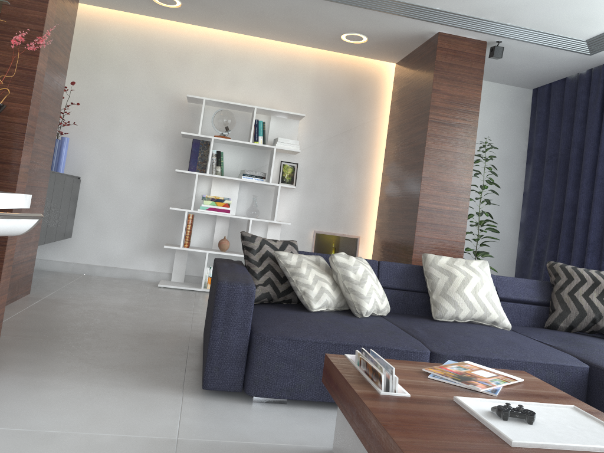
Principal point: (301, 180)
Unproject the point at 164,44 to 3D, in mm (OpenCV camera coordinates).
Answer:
(-1371, -1355, 5210)

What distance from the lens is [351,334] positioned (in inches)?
94.8

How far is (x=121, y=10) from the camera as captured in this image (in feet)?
16.4

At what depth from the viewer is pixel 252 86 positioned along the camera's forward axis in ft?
17.5

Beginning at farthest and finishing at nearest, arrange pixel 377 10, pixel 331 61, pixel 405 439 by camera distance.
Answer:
pixel 331 61 → pixel 377 10 → pixel 405 439

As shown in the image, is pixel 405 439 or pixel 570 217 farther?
pixel 570 217

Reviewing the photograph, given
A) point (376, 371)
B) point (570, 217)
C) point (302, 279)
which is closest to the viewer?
point (376, 371)

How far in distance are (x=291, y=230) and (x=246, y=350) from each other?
10.2 ft

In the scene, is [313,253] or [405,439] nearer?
[405,439]

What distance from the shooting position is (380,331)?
2566 mm

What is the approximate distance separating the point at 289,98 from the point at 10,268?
3593 mm

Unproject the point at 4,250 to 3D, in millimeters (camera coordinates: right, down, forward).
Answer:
(-1225, 290, 2144)

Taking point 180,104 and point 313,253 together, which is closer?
point 313,253

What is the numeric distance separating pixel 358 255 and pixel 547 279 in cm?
185

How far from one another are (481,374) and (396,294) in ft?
4.73

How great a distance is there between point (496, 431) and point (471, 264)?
2.05 m

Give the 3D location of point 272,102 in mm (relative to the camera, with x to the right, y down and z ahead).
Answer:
(-307, -796, 5378)

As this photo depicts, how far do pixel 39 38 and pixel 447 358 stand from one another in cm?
224

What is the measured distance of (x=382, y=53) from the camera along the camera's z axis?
524cm

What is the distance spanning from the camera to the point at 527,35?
169 inches

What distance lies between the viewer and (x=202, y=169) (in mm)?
4991

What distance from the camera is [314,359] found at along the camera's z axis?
2.26 m

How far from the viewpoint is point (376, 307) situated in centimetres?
296
